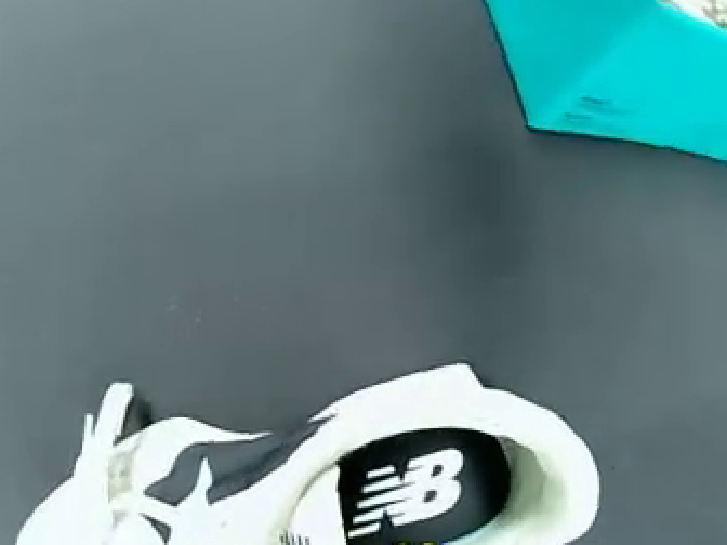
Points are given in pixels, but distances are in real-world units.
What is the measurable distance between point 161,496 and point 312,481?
0.245 feet

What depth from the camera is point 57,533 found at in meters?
0.14

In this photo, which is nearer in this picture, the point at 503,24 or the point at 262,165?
the point at 262,165

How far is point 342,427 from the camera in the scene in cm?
14.2

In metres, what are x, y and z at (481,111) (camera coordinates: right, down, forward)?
(0.073, -0.110, 0.282)

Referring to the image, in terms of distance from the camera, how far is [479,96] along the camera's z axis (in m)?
0.28

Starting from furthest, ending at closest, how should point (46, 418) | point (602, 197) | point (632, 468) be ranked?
point (602, 197)
point (632, 468)
point (46, 418)

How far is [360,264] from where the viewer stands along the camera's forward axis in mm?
247

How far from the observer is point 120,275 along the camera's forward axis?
232mm

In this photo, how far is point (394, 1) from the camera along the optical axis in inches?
11.84

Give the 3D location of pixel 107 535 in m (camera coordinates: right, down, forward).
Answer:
(-0.111, 0.098, 0.143)

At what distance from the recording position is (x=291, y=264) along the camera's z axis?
24.3 centimetres

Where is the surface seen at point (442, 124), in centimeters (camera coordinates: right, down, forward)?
(4.7, -9.6, 27.6)

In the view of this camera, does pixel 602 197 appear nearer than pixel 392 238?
No

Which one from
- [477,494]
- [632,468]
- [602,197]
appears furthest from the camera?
[602,197]

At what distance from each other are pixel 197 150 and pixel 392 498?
0.723 ft

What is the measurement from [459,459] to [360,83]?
23.0cm

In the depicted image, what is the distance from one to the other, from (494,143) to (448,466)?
7.79 inches

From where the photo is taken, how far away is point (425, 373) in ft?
0.77

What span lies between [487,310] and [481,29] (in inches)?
8.54

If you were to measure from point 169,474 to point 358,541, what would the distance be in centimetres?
8.9

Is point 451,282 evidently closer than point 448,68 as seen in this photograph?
Yes

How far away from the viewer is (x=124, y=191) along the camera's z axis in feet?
0.80
